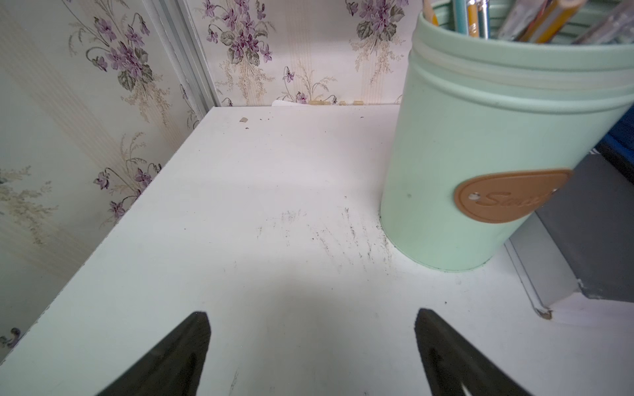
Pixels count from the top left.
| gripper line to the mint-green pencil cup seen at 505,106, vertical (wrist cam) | 7.7 centimetres up |
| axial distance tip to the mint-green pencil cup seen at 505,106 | 3.9 centimetres |
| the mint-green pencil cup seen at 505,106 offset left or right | 8.3 centimetres right |
